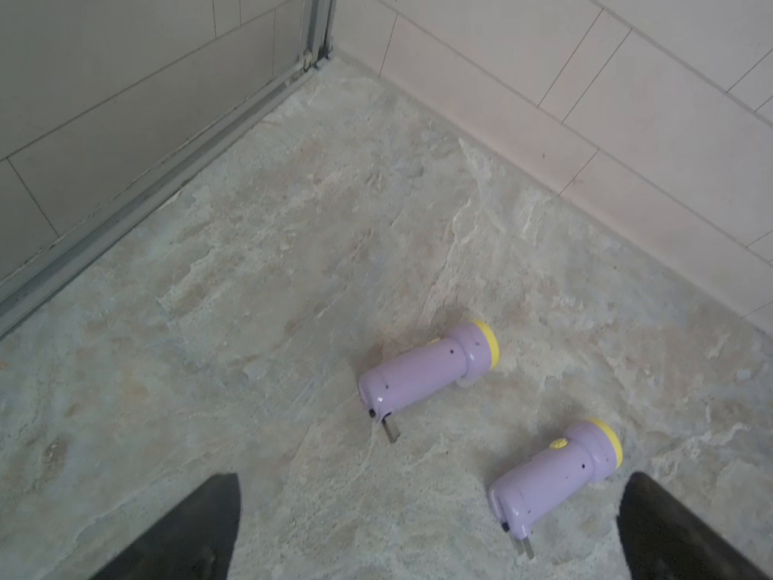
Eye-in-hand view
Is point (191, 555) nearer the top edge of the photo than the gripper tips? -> No.
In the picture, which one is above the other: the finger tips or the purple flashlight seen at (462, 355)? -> The purple flashlight seen at (462, 355) appears above the finger tips in the picture.
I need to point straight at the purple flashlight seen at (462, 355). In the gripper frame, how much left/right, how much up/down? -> It's 0.029 meters to the right and 0.130 meters down in the gripper's frame.
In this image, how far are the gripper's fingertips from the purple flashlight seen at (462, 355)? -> Something like 0.244 meters.
